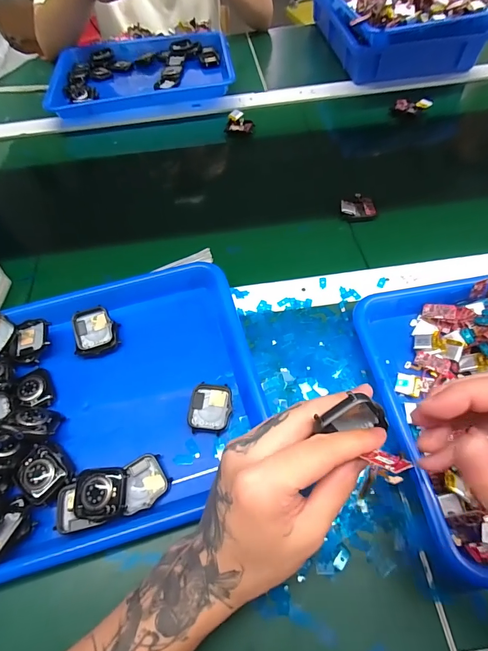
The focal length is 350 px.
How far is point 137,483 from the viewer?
1.004 feet

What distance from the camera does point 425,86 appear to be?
643 mm

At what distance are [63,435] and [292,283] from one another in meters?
0.286

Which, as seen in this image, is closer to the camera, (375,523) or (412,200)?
(375,523)

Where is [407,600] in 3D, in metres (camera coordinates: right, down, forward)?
(0.122, 0.205, 0.261)

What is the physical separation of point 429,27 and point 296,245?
1.943ft

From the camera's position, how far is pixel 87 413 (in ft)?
1.132

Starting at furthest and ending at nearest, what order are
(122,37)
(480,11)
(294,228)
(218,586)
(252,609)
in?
(294,228)
(122,37)
(480,11)
(252,609)
(218,586)

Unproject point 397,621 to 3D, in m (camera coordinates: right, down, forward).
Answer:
(0.112, 0.215, 0.255)

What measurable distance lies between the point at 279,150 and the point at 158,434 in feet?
2.823

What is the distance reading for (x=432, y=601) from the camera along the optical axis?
0.259 meters

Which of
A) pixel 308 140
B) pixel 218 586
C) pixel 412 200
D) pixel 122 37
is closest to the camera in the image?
pixel 218 586

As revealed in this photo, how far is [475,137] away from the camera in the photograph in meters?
1.095

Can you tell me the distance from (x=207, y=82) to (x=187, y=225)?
478 millimetres

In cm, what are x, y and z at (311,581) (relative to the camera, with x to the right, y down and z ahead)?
(5.2, 19.7, 27.0)

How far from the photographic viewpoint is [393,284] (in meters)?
0.402

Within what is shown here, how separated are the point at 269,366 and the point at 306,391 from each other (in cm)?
4.5

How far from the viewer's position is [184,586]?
0.657 ft

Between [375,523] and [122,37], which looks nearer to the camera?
[375,523]

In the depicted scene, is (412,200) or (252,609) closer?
(252,609)

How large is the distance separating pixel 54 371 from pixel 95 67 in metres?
0.628

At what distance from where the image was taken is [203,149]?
89.6 cm

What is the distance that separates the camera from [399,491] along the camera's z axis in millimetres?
297
